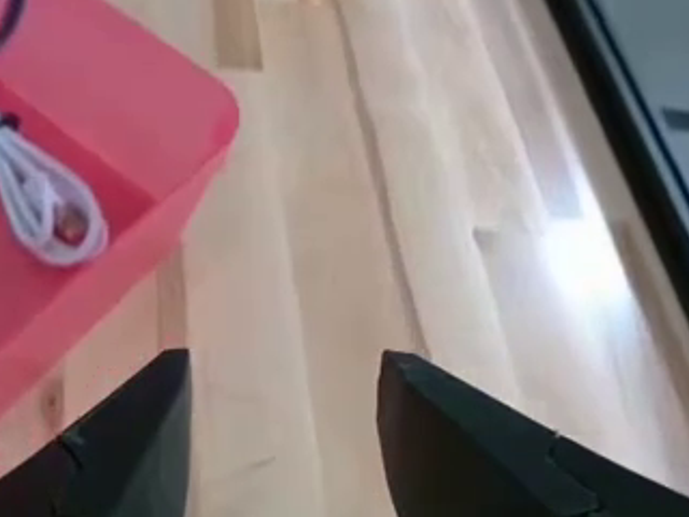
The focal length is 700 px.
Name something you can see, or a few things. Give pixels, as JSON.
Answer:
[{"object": "whitish coiled cord", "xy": [9, 164]}]

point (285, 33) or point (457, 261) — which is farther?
point (285, 33)

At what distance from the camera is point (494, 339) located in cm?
30.0

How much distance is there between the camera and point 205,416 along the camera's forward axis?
0.238m

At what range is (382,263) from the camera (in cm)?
30.0

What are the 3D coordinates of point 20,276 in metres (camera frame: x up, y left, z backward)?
(-0.006, 0.116, -0.237)

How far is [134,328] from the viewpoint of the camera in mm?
245

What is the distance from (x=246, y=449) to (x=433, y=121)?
7.62 inches

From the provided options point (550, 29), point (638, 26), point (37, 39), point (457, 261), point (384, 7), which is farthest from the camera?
point (638, 26)

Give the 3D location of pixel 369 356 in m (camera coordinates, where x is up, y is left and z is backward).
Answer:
(-0.037, -0.008, -0.274)

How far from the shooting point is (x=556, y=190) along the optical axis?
0.361 metres

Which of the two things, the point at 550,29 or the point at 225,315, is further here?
the point at 550,29

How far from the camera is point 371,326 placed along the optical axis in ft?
0.924

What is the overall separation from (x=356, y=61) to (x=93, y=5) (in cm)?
15.8

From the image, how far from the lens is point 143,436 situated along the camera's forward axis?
0.240ft

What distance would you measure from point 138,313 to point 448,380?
0.575 ft

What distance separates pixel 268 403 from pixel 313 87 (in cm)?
16.3

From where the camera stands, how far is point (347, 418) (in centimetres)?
25.7
